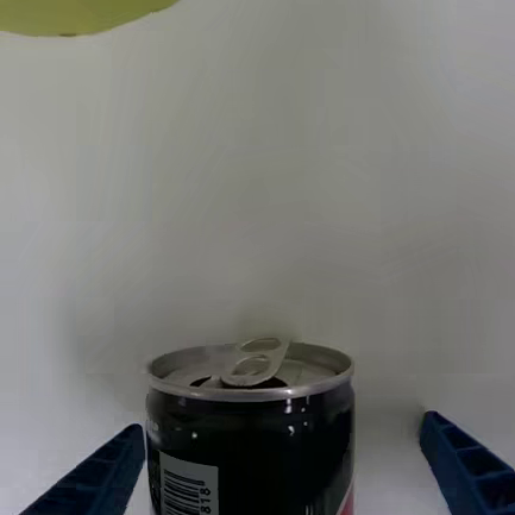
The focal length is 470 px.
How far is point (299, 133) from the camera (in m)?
0.137
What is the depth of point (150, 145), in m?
0.144
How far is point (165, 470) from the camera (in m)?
0.101
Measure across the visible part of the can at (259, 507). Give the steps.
True span: about 4.7 cm
Endpoints: (151, 507), (352, 507)
Span in pixels = 352 - 151 = 201 px
